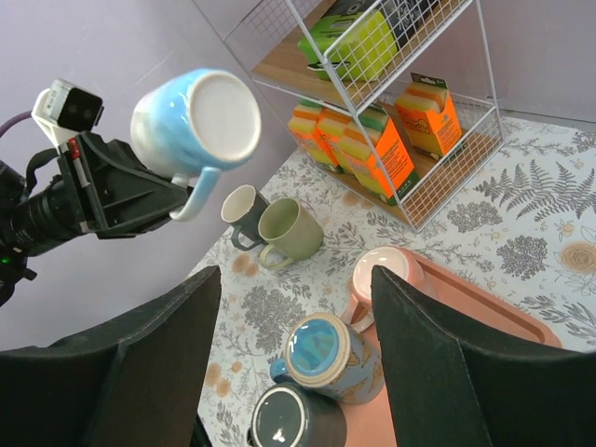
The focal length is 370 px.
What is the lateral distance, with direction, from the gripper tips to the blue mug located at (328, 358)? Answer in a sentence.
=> Taken left-right from the claw, the blue mug located at (328, 358) is located 33 mm to the right.
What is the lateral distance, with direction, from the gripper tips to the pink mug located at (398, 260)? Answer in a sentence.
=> Taken left-right from the claw, the pink mug located at (398, 260) is located 119 mm to the right.
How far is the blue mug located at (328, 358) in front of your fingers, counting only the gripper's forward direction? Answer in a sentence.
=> Projected onto the approach axis, the distance from the fingertips to the blue mug located at (328, 358) comes to 62 mm.
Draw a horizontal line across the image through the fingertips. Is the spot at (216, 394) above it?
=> No.
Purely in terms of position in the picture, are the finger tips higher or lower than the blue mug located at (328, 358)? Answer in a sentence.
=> In the picture, the finger tips appear higher than the blue mug located at (328, 358).
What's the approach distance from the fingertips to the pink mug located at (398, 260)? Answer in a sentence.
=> Along the tool axis, the pink mug located at (398, 260) sits beyond the tool tip by 169 mm.
